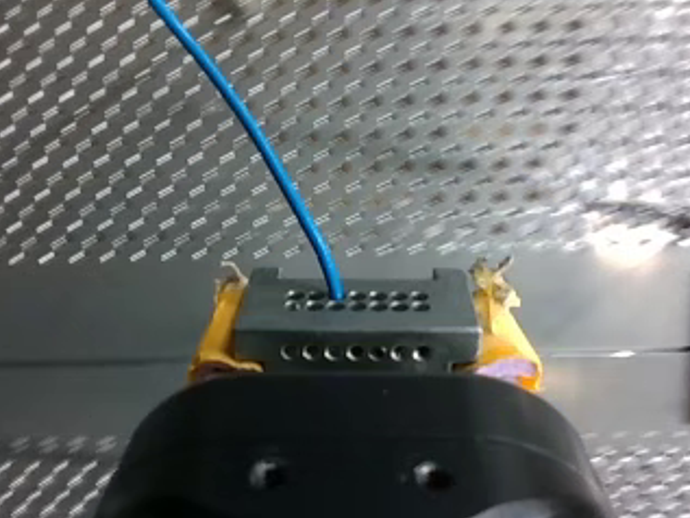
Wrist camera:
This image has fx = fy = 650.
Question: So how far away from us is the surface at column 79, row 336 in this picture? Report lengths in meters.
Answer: About 0.439 m.

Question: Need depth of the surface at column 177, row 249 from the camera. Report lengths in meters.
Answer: Depth: 0.431 m.

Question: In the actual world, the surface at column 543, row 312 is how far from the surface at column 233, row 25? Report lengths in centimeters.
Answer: My estimate is 26.6 cm.

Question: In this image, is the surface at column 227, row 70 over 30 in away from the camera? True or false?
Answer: False

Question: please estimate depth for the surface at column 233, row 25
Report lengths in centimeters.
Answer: Depth: 41.1 cm.

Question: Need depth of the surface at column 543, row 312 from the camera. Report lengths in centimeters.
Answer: Maybe 42.1 cm.

